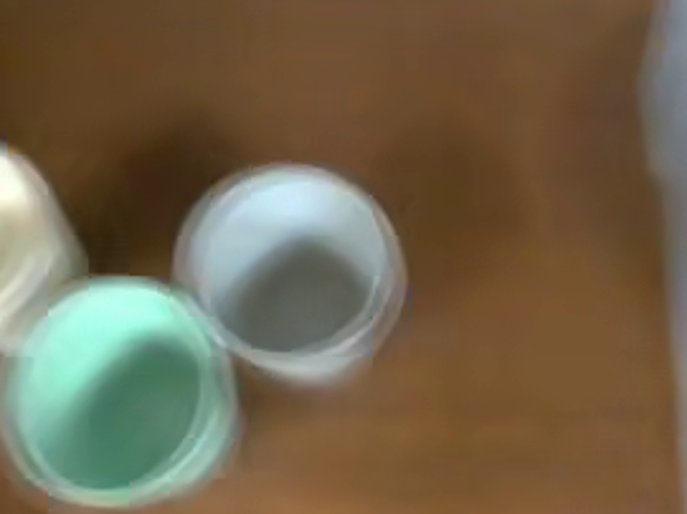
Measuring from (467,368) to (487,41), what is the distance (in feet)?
0.60

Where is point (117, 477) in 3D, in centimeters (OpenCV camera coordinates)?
(-9.5, 9.3, 35.8)

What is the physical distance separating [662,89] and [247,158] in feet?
0.70

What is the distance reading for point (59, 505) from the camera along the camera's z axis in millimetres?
368

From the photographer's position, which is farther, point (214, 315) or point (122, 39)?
point (122, 39)

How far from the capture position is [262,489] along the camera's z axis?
36.6cm

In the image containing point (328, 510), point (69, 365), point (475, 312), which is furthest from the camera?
point (475, 312)

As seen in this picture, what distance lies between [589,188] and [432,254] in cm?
8.8

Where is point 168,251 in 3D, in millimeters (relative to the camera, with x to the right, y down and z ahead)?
(-85, -3, 409)

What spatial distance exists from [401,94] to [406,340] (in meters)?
0.14

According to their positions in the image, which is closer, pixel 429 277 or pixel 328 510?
pixel 328 510

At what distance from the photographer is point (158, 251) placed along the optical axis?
409 millimetres

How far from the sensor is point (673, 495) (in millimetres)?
354

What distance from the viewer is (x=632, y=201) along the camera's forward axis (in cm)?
40.5

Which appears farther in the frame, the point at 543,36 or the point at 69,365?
the point at 543,36

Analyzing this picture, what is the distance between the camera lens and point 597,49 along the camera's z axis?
43.9cm

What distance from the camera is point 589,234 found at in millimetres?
400

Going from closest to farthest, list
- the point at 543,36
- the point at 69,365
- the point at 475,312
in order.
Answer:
1. the point at 69,365
2. the point at 475,312
3. the point at 543,36

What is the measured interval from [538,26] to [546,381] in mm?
199

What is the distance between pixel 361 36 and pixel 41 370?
24.4 cm

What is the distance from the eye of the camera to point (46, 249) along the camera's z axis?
13.29 inches

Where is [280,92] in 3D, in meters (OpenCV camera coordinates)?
(-0.034, -0.089, 0.439)

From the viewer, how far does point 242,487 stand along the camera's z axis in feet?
1.20
